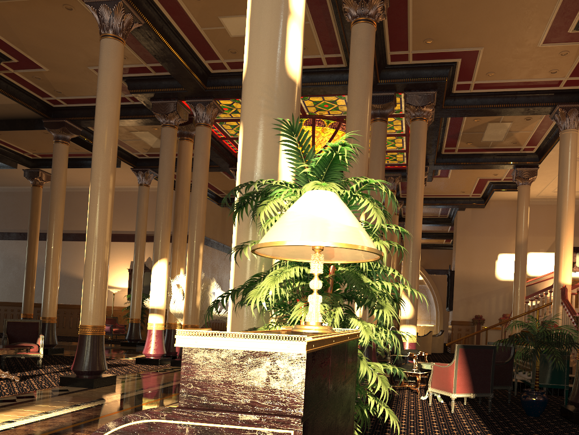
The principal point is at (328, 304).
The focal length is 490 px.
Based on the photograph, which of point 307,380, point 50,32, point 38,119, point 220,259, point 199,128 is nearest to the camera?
point 307,380

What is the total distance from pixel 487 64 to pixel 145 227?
1166 cm

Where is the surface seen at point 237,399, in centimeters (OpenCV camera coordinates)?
(-16, 17, 89)

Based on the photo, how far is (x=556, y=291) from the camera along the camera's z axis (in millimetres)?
10396

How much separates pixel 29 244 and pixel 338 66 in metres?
13.0

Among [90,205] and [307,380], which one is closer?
[307,380]

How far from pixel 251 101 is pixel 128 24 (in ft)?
21.3

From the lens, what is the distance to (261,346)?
874mm

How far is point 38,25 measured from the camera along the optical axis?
8.81 meters

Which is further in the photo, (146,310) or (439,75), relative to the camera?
(146,310)

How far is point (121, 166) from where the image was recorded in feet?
58.0

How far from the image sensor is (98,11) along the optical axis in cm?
752

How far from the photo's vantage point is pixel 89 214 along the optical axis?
7503mm

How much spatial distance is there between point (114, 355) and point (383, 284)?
11889 mm

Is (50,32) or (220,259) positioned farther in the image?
(220,259)

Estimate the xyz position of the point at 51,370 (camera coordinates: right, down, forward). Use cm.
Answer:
(-517, 121, 921)

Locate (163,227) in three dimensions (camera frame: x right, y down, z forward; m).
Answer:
(-3.72, -1.74, 11.01)

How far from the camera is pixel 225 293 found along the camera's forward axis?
238 cm

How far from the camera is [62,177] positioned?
41.0 feet

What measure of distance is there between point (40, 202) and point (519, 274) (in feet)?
53.2

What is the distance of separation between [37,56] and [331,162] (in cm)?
1063

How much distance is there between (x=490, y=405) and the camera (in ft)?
21.7

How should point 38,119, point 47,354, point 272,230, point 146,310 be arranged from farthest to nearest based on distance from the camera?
point 146,310
point 38,119
point 47,354
point 272,230
